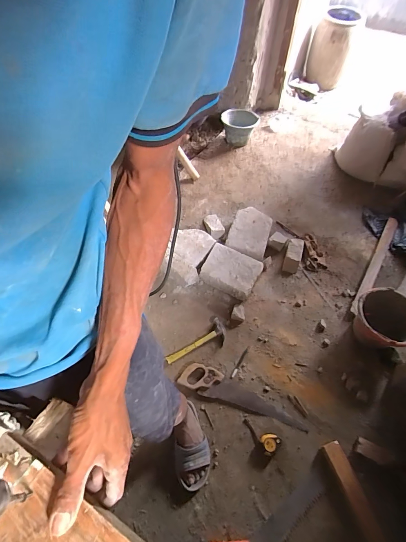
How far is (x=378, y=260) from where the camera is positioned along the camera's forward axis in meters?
1.553

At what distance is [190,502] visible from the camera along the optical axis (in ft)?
3.142

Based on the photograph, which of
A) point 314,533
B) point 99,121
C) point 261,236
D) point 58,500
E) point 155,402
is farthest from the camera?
point 261,236

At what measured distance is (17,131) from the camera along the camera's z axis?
0.149m

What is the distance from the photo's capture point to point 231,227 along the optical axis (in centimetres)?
161.1

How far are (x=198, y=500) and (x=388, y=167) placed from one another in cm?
230.5

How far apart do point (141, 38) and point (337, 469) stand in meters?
1.274

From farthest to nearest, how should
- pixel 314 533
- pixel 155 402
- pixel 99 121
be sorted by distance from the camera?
pixel 314 533, pixel 155 402, pixel 99 121

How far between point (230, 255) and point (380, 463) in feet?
3.270

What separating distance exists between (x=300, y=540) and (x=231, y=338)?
0.703 meters

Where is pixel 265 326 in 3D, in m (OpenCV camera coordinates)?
(0.283, 0.250, 1.318)

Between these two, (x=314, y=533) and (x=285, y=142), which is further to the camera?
(x=285, y=142)

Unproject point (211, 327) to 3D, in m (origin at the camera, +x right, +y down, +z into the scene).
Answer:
(0.039, 0.251, 1.291)

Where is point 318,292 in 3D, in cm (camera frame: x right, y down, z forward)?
(57.1, 10.8, 144.0)

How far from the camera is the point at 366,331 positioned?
47.31 inches

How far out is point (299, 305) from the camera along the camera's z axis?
138.9 centimetres

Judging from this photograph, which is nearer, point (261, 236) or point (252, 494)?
point (252, 494)

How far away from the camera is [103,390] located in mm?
306

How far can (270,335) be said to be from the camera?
1295 mm

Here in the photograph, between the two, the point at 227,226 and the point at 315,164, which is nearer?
the point at 227,226

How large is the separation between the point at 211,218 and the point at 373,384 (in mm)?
1125

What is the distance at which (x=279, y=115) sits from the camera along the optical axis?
2.528 meters

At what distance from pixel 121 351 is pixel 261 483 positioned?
0.980 m
